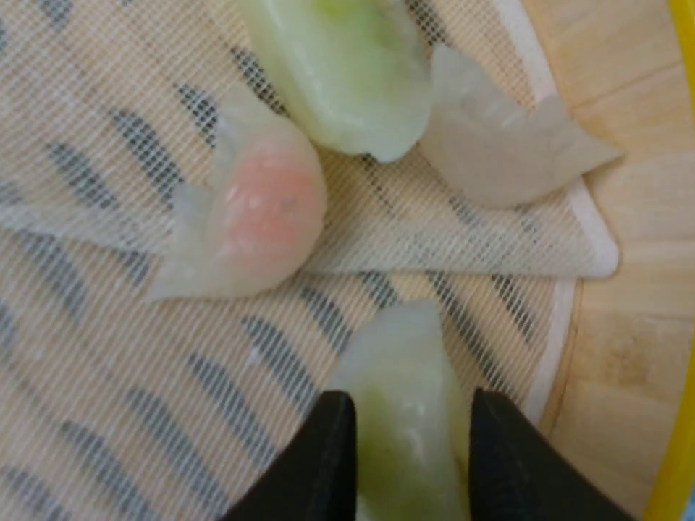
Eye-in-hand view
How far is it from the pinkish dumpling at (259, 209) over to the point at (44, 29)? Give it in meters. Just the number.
0.054
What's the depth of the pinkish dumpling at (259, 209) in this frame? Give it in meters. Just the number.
0.133
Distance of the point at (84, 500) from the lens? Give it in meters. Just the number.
0.134
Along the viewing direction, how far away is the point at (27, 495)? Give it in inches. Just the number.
5.1
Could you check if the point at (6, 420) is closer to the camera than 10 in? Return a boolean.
true
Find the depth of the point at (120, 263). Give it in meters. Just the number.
0.134
